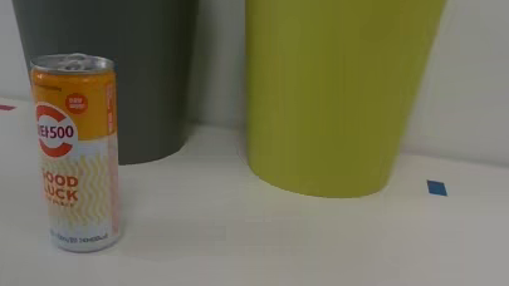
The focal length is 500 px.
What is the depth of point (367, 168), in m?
0.484
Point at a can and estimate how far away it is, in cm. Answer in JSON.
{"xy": [76, 108], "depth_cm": 31.1}
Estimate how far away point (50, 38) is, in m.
0.449
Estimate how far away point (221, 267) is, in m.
0.365
